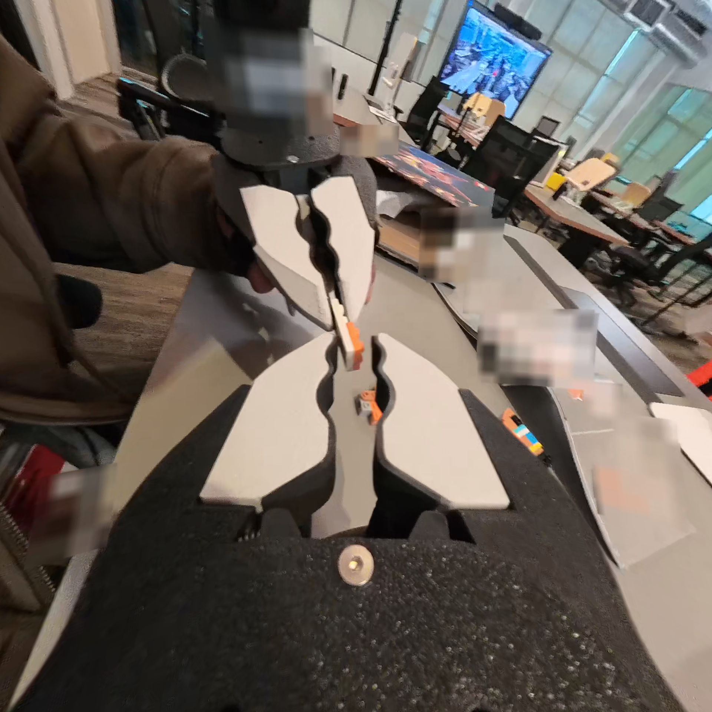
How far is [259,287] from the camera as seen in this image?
0.576 ft

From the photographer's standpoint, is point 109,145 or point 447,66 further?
point 447,66

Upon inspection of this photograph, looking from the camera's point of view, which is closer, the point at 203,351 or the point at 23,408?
the point at 23,408

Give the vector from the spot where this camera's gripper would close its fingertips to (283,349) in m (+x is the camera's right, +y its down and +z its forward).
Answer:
(-0.061, 0.003, 0.109)

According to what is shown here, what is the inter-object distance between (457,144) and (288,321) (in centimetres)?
374.0

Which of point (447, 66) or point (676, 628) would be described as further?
point (447, 66)

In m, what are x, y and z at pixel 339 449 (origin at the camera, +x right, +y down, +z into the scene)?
(-0.012, 0.066, 0.211)

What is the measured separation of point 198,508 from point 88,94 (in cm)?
379.4

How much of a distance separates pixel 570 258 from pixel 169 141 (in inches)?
177.81

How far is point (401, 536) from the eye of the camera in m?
0.18

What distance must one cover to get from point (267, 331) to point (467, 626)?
244mm

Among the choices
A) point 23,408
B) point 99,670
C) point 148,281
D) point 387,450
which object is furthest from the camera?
point 148,281

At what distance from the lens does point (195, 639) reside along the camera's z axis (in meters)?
0.04

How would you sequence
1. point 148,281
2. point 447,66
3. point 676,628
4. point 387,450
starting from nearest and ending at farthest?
1. point 387,450
2. point 676,628
3. point 148,281
4. point 447,66

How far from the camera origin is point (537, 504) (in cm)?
6.4

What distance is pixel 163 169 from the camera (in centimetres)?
22.9

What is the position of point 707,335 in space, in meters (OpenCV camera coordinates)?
(2.625, -0.154, 2.230)

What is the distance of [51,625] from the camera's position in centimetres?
11.9

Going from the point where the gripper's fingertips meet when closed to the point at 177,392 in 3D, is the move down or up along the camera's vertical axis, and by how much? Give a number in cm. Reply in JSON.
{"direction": "down", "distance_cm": 3.3}

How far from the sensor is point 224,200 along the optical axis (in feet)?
0.51

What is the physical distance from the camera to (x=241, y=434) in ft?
0.26

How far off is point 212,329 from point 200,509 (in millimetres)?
205

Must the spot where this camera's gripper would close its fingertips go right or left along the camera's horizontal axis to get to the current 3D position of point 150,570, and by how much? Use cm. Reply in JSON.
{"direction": "left", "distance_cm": 3.5}

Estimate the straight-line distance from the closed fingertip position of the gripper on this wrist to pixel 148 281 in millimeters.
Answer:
1526

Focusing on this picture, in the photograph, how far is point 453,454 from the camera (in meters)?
0.07

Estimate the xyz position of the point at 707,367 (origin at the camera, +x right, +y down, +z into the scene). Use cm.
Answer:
(285.4, 9.5, 242.4)

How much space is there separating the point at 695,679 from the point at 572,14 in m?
8.05
